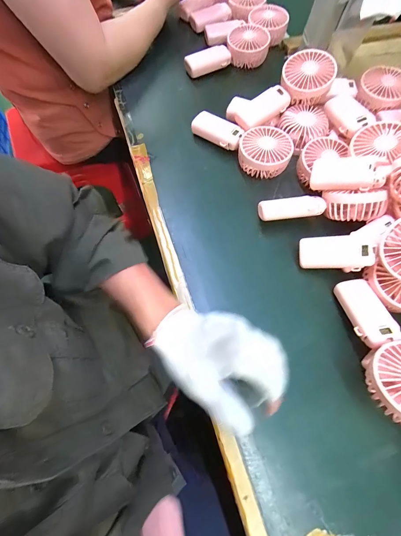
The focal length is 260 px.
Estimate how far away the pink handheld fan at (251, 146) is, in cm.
45.3
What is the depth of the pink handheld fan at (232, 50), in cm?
53.5
